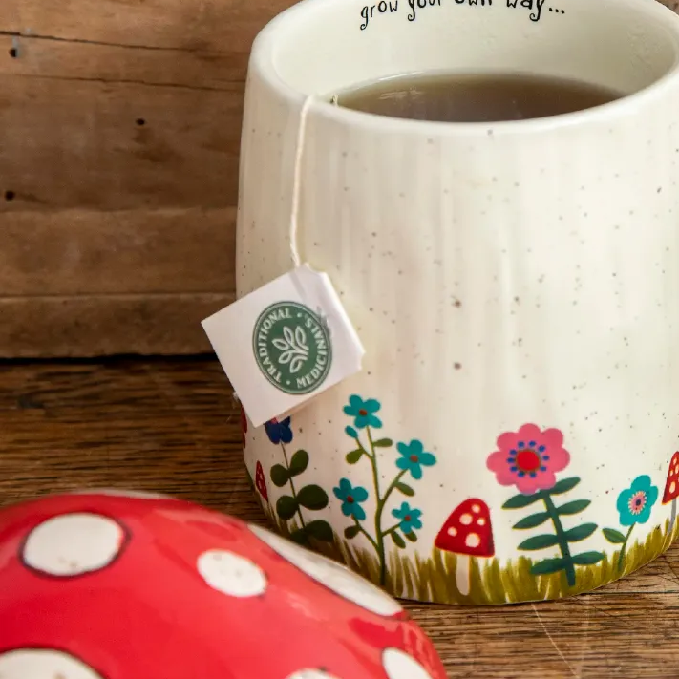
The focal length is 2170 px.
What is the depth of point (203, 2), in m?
0.47
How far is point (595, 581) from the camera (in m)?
0.42
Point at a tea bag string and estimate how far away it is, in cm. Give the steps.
Position in the image: (298, 185)
Edges: (292, 265), (310, 94)
Size in pixels = √((310 − 292)² + (265 − 94)²) = 172 px
True size ≈ 3.1 cm
Distance = focal length × true size ÷ size in pixels = 2170 × 3.1 ÷ 172 = 39.1 cm
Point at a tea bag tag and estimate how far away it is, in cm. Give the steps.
Position in the image: (285, 343)
Edges: (232, 386), (339, 300)
Size in pixels = √((339 − 232)² + (386 − 300)²) = 137 px
True size ≈ 2.6 cm
Distance = focal length × true size ÷ size in pixels = 2170 × 2.6 ÷ 137 = 41.2 cm
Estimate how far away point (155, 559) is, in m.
0.37
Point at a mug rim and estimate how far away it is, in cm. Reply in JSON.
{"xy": [467, 127], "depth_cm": 37.6}
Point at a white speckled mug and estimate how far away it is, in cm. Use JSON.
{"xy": [521, 283], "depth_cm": 38.7}
